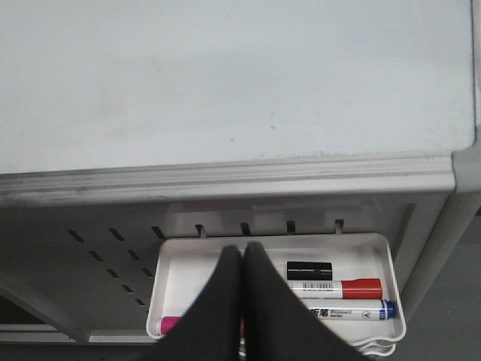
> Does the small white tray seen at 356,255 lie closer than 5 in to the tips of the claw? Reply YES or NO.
NO
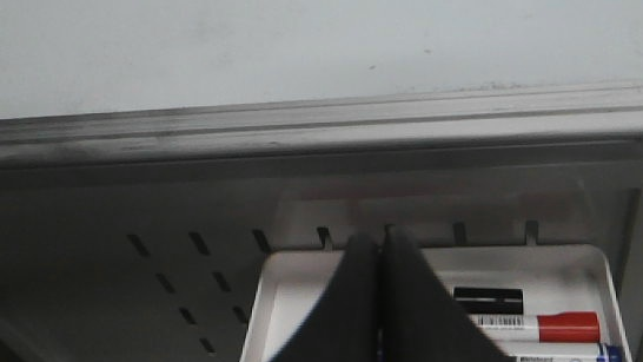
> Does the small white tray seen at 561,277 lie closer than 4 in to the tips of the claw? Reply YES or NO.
NO
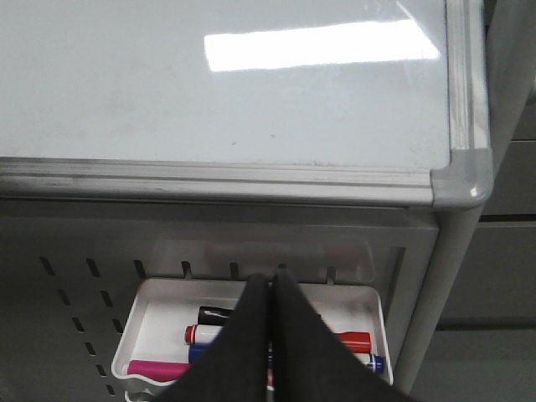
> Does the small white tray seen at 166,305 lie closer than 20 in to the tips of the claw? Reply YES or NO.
YES
